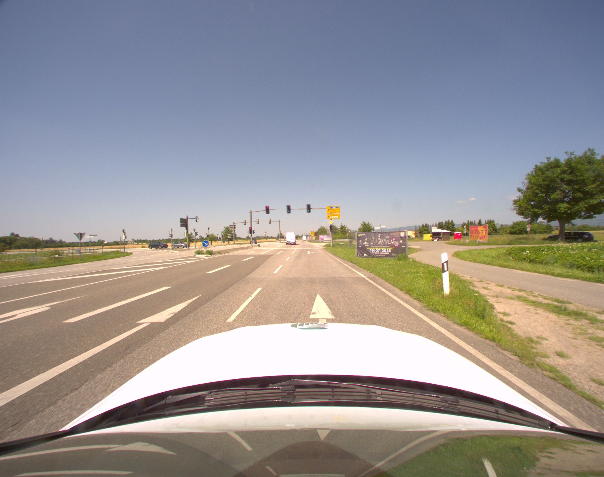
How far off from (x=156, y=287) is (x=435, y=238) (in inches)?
2364

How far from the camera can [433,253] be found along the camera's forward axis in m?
22.3

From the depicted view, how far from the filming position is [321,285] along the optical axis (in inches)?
289

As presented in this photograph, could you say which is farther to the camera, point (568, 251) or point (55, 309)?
point (568, 251)

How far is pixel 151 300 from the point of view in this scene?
18.9ft

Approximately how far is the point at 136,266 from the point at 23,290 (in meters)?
5.87

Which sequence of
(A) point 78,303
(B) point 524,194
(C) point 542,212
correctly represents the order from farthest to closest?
(B) point 524,194 > (C) point 542,212 > (A) point 78,303

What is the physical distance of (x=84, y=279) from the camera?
29.6 ft

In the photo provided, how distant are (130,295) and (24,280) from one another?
23.0 ft

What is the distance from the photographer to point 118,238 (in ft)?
123

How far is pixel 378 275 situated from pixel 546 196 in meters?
39.4

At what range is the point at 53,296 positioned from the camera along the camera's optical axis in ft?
20.8

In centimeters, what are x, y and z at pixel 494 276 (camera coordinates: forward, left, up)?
(863, -718, -148)

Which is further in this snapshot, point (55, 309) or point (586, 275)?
point (586, 275)

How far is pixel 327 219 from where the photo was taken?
3597 centimetres

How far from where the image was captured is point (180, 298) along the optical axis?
5.90 m

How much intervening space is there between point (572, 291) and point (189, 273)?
13159mm

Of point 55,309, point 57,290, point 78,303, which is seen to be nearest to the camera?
point 55,309

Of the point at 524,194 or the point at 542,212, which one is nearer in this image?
the point at 542,212

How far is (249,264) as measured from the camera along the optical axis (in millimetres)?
13883

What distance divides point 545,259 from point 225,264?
17048 millimetres

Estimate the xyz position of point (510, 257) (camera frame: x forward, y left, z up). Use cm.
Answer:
(1402, -1266, -125)

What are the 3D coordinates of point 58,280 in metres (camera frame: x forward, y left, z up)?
(8.92, 9.77, -1.67)
